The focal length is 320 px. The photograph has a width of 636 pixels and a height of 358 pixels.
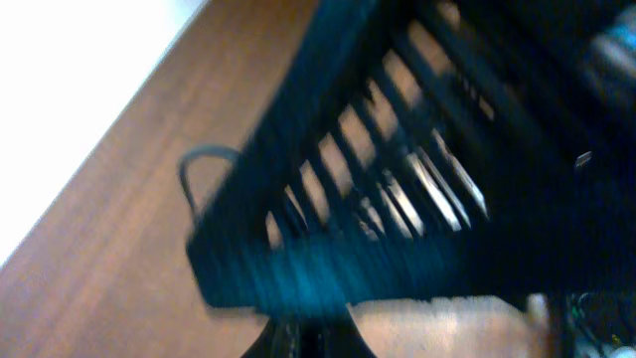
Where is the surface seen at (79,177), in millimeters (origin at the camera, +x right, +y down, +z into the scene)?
(-363, -3, 485)

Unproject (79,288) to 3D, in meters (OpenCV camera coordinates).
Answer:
(-0.312, 0.143, 0.418)

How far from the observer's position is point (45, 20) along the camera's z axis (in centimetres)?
38.3

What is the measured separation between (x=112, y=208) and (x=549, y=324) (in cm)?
63.9

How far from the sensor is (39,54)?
0.390 m

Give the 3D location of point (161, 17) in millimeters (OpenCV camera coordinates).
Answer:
(-279, -288, 568)

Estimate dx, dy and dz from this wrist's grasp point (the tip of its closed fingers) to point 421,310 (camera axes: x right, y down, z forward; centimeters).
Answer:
(14.1, 14.5, 34.2)

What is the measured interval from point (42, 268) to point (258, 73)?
44.3 centimetres

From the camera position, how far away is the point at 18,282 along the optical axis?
41.6 centimetres

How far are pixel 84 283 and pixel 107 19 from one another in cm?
37.3

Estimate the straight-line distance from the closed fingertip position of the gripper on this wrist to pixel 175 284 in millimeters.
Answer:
398

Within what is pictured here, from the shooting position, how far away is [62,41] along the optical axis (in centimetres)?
41.1

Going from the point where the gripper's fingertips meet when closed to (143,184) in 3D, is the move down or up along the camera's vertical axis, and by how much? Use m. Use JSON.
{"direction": "up", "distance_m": 0.026}

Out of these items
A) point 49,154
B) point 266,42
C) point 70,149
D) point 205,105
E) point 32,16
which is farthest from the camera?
point 266,42

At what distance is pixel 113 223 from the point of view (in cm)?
45.8

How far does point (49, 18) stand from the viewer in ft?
1.271

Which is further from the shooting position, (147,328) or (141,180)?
(141,180)

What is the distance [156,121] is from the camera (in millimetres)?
538

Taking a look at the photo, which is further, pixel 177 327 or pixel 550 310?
pixel 550 310

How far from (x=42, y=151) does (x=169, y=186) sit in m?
0.165

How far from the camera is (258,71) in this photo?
602 millimetres

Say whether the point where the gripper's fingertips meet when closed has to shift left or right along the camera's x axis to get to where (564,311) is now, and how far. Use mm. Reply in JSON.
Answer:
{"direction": "right", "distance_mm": 342}

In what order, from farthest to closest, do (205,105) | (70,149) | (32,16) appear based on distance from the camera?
(205,105), (70,149), (32,16)

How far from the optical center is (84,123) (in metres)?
0.486

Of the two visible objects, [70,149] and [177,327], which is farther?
[70,149]

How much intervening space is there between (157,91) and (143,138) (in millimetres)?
98

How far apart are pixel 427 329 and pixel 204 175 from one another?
390 millimetres
